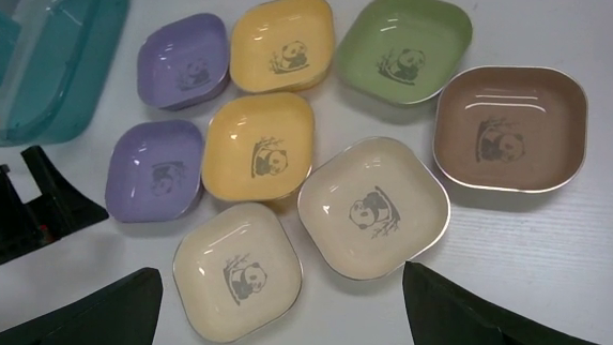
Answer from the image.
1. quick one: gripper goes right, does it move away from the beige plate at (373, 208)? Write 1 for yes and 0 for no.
0
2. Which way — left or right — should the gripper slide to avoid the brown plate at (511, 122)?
Left.
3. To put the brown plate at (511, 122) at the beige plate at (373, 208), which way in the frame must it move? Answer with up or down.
Down.
